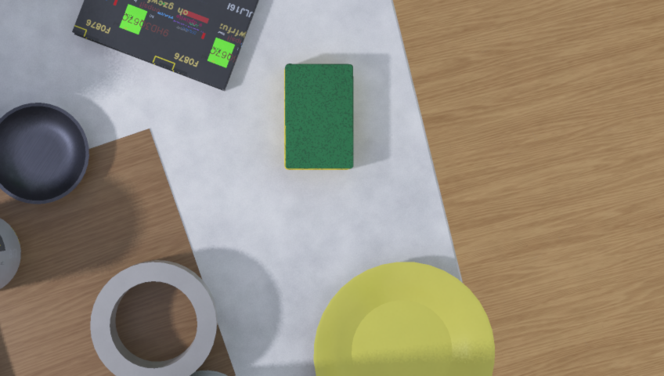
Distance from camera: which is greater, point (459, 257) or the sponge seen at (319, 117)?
point (459, 257)
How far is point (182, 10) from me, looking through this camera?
108.1 cm
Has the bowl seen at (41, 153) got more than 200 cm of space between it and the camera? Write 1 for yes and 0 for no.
0
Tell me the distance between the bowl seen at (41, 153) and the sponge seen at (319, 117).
25.4 cm
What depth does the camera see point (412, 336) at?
110.1 cm
